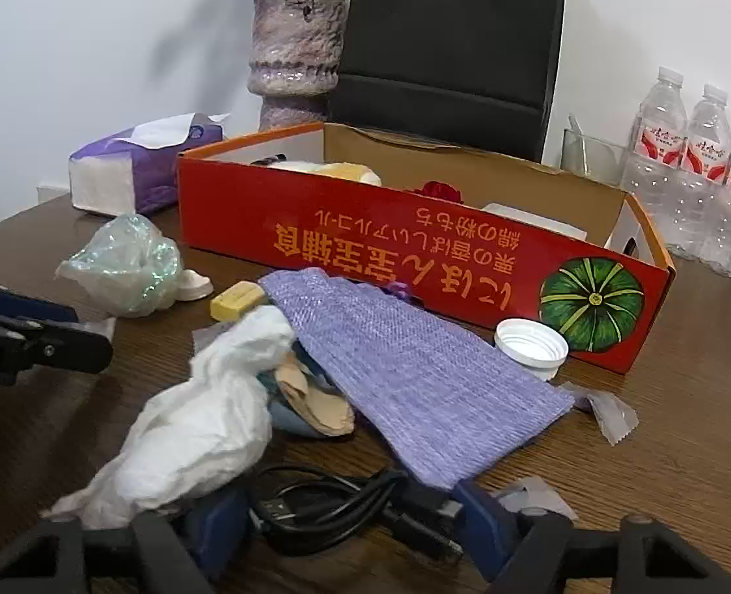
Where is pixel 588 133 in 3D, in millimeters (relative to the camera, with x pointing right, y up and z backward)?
(292, 225, -569)

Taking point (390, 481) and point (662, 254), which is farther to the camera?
point (662, 254)

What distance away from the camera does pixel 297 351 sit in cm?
20.7

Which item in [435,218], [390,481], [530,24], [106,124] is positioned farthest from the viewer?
[106,124]

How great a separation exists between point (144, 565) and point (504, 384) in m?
0.178

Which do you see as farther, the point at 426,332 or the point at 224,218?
the point at 224,218

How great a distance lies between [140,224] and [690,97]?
2.051ft

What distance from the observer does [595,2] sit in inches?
19.23

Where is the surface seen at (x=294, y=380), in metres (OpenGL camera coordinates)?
(-0.027, -0.031, -0.178)

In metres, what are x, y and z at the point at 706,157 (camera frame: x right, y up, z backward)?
(0.401, 0.184, -0.455)

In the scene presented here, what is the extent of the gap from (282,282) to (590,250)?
162mm

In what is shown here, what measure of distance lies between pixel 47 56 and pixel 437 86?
105.0 centimetres

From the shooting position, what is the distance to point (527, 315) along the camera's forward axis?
26.8cm

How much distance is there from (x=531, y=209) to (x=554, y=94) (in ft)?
0.759

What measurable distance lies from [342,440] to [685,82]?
0.613 meters

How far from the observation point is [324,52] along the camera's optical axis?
0.585m

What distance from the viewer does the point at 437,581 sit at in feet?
0.447

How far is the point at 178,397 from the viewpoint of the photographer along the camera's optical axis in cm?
12.4

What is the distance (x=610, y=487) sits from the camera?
0.178m

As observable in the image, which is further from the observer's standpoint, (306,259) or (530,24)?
(530,24)

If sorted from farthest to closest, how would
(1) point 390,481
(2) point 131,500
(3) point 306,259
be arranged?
(3) point 306,259 > (1) point 390,481 > (2) point 131,500

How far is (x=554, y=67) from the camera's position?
483mm

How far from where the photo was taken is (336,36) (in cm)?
58.7
